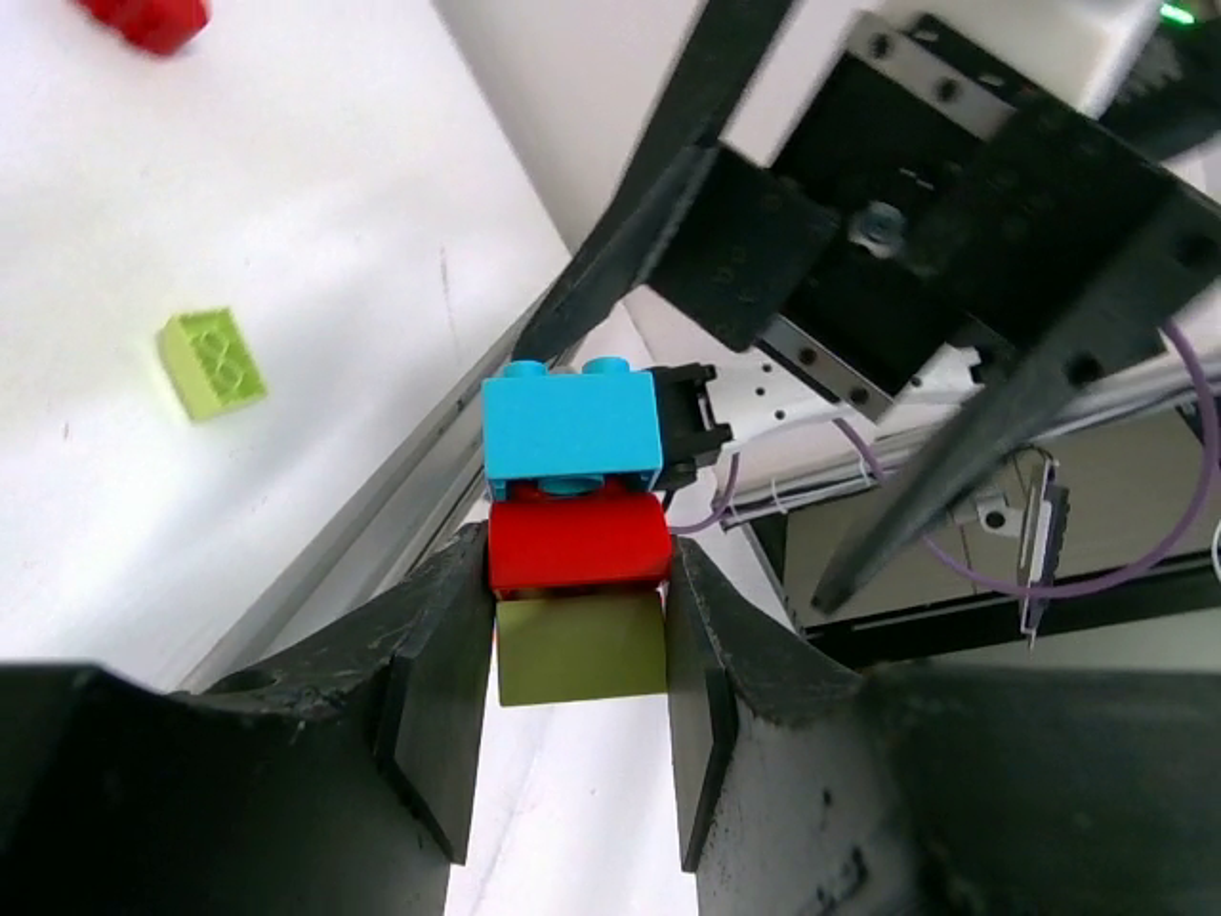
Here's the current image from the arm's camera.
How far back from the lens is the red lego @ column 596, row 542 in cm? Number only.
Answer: 13.7
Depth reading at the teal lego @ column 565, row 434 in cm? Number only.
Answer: 13.5
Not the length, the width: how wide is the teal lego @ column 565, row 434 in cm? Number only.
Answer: 3.1
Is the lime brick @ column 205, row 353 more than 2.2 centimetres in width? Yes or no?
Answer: yes
